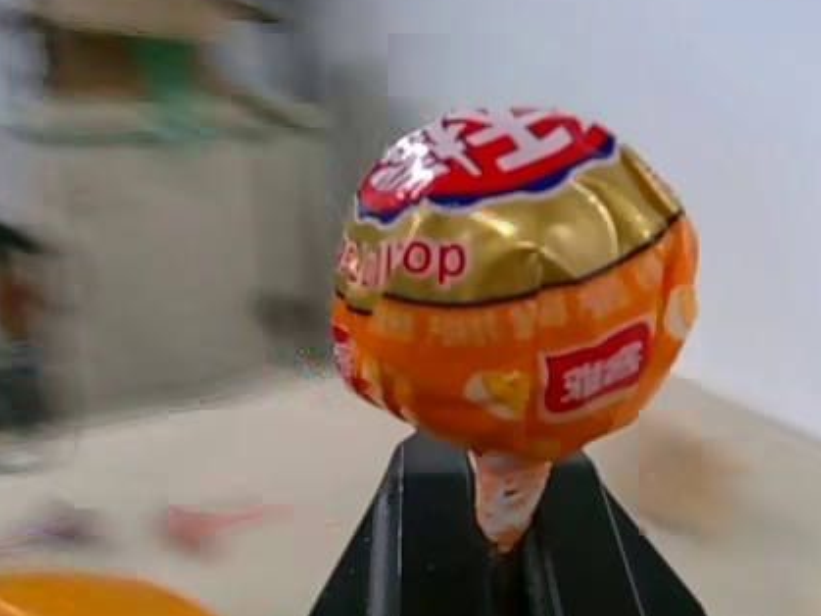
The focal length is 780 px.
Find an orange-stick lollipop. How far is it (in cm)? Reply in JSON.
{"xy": [518, 259], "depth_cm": 5.7}
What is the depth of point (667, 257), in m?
0.061
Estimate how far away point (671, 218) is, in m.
0.063
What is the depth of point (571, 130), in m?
0.066
